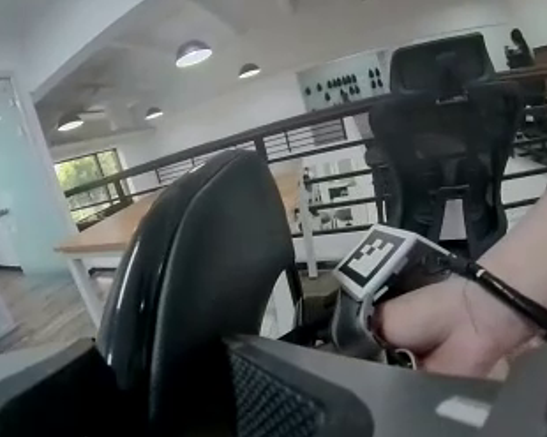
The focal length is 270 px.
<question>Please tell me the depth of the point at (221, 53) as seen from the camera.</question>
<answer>It's 6.3 metres away.</answer>
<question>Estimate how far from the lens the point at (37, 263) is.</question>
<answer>2.3 metres, roughly.</answer>
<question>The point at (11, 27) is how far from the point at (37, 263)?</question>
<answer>approx 2.9 metres</answer>
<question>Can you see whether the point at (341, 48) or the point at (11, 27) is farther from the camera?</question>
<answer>The point at (341, 48) sits farther back.</answer>
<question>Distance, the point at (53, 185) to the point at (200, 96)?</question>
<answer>Just about 5.6 metres.</answer>
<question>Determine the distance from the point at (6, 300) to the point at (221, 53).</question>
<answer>Straight line: 7.2 metres.</answer>
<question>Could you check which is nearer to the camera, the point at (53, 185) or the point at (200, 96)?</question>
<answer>Closer: the point at (53, 185)</answer>
